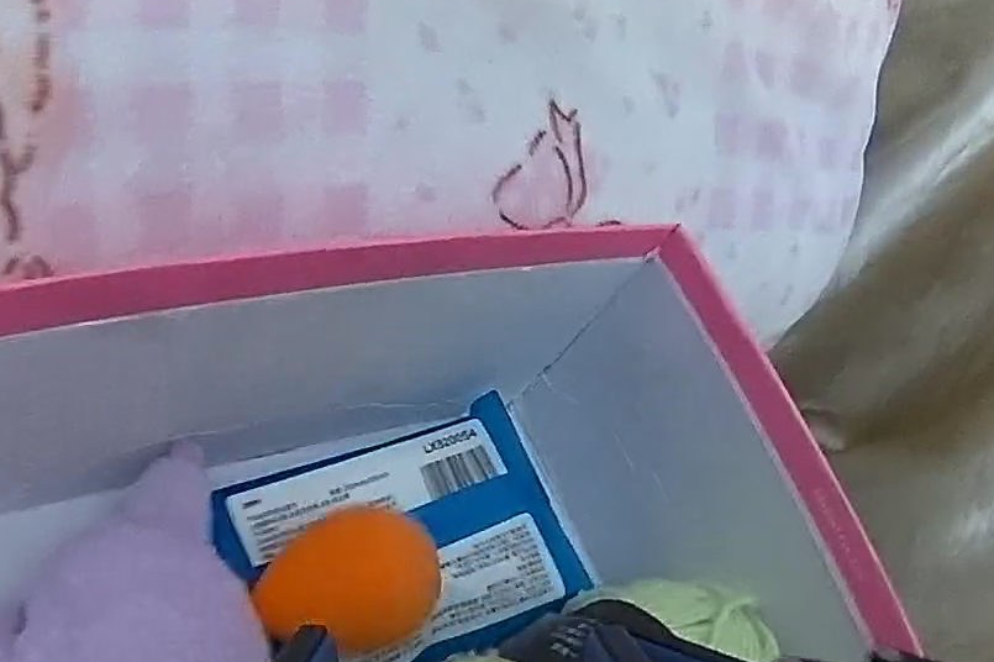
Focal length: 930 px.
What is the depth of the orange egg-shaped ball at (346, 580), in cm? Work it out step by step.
Actual span ≈ 3.8 cm
Edges: (346, 509), (346, 653)
Span in the image = 653 − 509 = 144 px
Distance from the camera = focal length × actual span / span in the image = 930 × 3.8 / 144 = 24.5 cm
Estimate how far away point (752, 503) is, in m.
0.265
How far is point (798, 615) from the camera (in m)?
0.255
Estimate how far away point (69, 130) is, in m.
0.206
